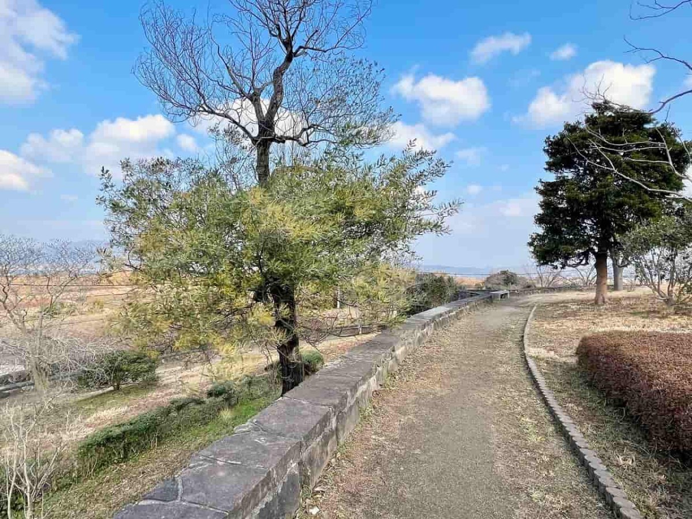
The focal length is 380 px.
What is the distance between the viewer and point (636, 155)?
11.5 m

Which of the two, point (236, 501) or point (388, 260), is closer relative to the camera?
point (236, 501)

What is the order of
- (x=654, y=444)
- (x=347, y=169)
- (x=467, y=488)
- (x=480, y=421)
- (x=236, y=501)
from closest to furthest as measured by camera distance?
(x=236, y=501), (x=467, y=488), (x=654, y=444), (x=480, y=421), (x=347, y=169)

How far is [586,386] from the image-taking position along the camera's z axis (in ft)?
15.2

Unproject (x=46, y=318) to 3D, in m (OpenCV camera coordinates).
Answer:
(-8.05, 1.58, 10.12)

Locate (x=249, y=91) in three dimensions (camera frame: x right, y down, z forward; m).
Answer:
(-1.36, -2.37, 5.30)

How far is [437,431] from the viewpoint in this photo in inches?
134

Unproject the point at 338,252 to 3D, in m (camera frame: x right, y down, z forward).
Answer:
(-0.08, -0.08, 4.05)

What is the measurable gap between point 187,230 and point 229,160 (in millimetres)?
1696

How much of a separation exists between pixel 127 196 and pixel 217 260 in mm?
1442

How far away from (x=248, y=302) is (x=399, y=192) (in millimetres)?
2446

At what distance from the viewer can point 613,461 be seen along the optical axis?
286 centimetres

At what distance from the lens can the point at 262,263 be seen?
3.71m

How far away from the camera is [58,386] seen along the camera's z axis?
9414 millimetres

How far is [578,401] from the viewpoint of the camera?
419 cm

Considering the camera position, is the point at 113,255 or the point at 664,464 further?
the point at 113,255

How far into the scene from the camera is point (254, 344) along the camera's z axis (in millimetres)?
3945

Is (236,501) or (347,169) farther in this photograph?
(347,169)

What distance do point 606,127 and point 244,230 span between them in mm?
13844

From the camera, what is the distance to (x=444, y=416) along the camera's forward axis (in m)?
3.76

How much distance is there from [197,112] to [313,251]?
3.17m

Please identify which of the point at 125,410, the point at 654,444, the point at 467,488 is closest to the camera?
the point at 467,488

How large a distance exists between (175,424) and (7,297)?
24.8 ft
